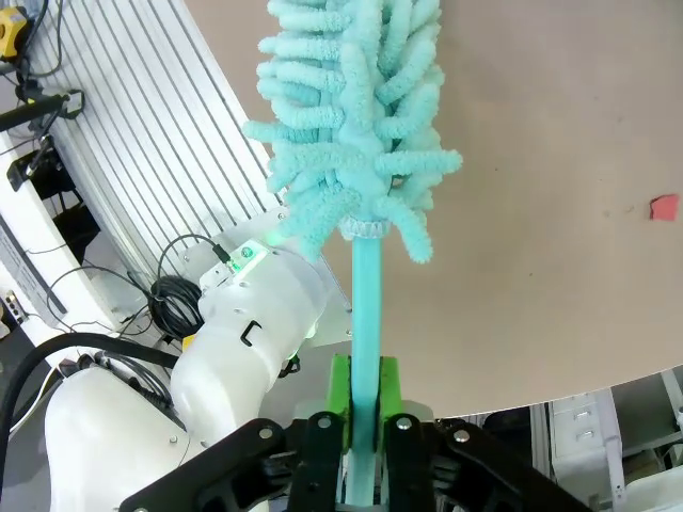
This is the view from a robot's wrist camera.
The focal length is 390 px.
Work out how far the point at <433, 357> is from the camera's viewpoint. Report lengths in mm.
414 millimeters
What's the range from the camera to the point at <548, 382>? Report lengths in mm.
377 millimeters
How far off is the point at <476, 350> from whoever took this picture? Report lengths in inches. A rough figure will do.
15 inches
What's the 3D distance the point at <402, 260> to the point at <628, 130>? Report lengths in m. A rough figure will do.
0.23 meters
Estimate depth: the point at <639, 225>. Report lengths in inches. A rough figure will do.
10 inches
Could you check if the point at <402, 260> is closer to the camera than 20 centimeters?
No
